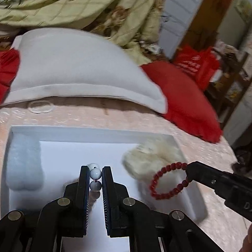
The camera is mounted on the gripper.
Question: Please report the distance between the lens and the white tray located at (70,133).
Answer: 25 cm.

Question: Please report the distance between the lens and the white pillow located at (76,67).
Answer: 29 cm.

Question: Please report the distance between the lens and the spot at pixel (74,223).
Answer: 6 cm.

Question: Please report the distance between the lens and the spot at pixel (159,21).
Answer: 82 cm.

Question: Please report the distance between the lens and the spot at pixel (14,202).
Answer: 15 cm.

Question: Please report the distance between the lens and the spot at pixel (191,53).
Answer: 116 cm.

